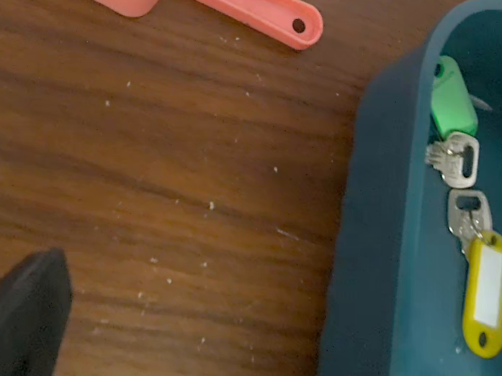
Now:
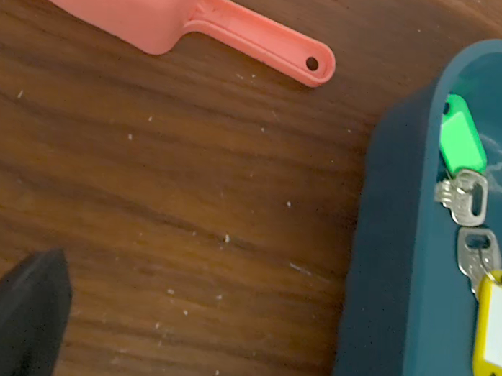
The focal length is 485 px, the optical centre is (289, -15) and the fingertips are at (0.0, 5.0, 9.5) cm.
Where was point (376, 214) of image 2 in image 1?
[365, 180]
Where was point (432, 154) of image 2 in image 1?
[422, 117]
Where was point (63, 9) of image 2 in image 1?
out of view
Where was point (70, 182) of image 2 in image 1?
[44, 151]
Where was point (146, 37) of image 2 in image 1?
out of view
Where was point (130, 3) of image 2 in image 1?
out of view
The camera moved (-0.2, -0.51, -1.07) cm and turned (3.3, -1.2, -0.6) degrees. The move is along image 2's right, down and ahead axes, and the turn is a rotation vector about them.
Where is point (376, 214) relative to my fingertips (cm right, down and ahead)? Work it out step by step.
Match in image 1: (365, 180)
Lens distortion: small
With the camera's turn undone = (365, 180) rotated by (-3.3, 1.2, 0.6) degrees = (375, 215)
Disparity in x = 375 - 376 = -1 px, too small to triangulate
Estimated depth ≈ 18.6 cm
Right of the camera ≈ 3.3 cm
Down from the camera ≈ 8.2 cm
Offset = (right, down, depth) - fingertips = (3.3, 8.2, 18.6) - (0.0, 5.0, 9.5) = (3.3, 3.2, 9.1) cm
Would closing now pinch that exact spot? no
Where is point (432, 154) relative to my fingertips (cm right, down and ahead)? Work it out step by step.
Match in image 1: (422, 117)
Lens distortion: small
With the camera's turn undone = (422, 117) rotated by (-3.3, 1.2, 0.6) degrees = (434, 150)
Disparity in y = 150 - 154 = -4 px, too small to triangulate
Estimated depth ≈ 16.8 cm
Right of the camera ≈ 4.9 cm
Down from the camera ≈ 5.4 cm
Offset = (right, down, depth) - fingertips = (4.9, 5.4, 16.8) - (0.0, 5.0, 9.5) = (4.9, 0.4, 7.3) cm
Would closing now pinch that exact spot? no
